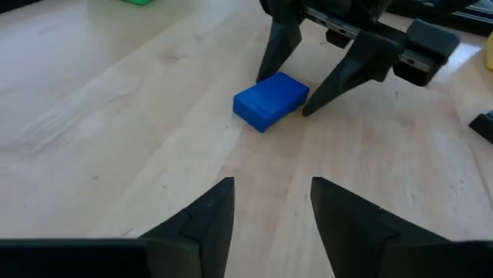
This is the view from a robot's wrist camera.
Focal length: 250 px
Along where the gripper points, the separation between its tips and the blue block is 10.1 cm.
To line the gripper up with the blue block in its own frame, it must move 1.7 cm up.
